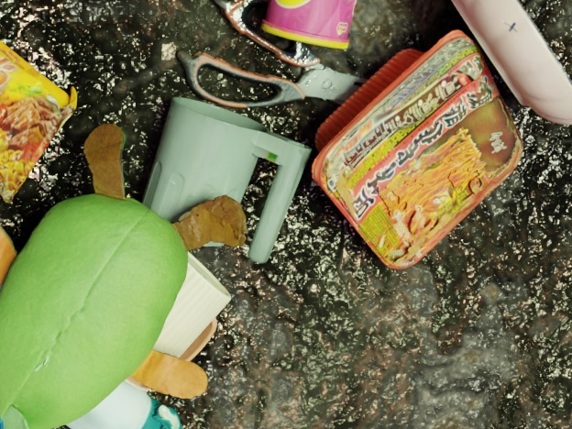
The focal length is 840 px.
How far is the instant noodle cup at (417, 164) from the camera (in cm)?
70.6
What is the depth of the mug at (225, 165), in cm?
68.6
